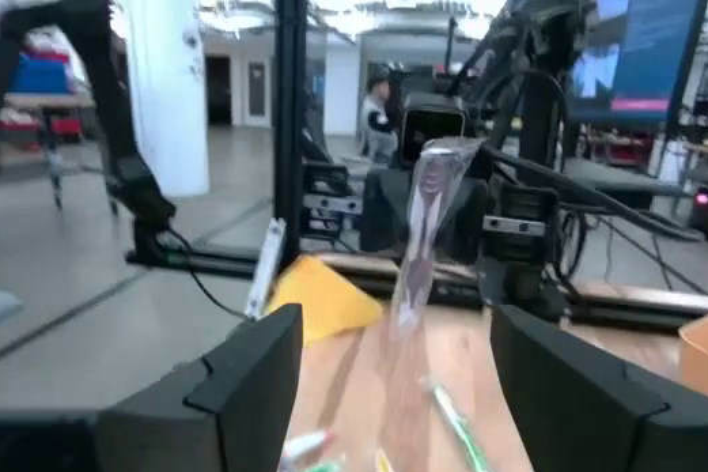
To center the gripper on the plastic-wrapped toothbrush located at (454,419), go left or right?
The plastic-wrapped toothbrush located at (454,419)? right.
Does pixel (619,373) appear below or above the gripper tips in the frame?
In the frame, pixel (619,373) is below the gripper tips.
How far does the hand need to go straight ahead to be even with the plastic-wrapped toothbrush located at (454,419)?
Approximately 238 mm.
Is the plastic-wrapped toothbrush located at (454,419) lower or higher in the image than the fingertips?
The plastic-wrapped toothbrush located at (454,419) is lower in the image.
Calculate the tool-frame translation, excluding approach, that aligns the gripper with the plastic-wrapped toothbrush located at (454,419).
You'd move 82 mm to the right and 244 mm down.
